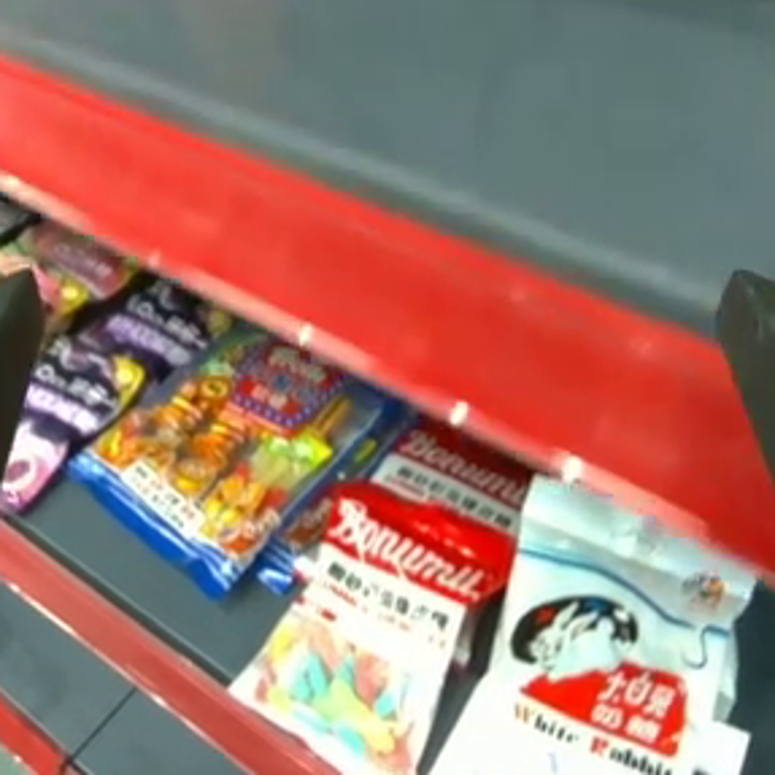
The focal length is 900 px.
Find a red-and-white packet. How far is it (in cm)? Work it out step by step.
Position in the image: (344, 679)
Endpoints: (317, 753), (423, 505)
Span in the image = √((423 - 317)² + (753 - 505)²) = 270 px
Real span ≈ 16.6 cm
Distance = focal length × real span / span in the image = 900 × 16.6 / 270 = 55.3 cm
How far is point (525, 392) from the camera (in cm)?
20.3
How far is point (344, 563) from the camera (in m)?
0.576
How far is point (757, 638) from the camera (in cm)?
55.4
